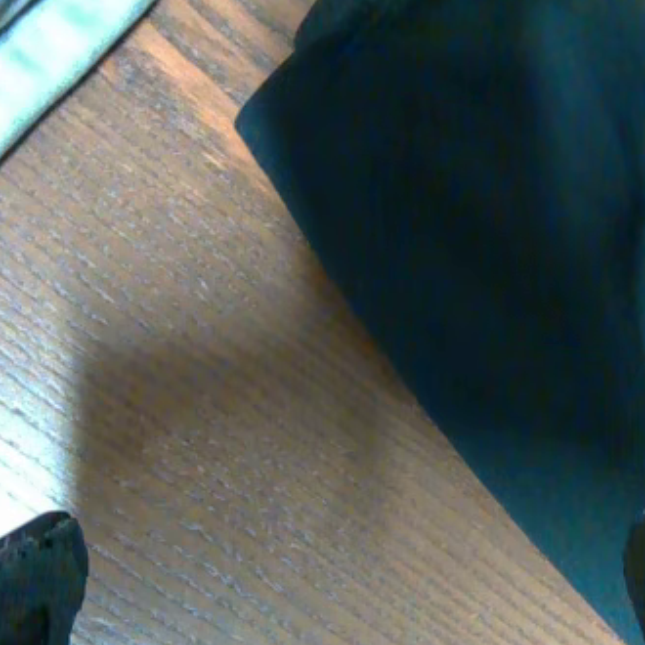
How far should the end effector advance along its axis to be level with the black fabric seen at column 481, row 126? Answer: 105 mm or so.
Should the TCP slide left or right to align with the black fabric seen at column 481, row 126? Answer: Should be right.
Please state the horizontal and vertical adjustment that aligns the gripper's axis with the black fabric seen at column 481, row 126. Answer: It's 34 mm to the right and 44 mm up.
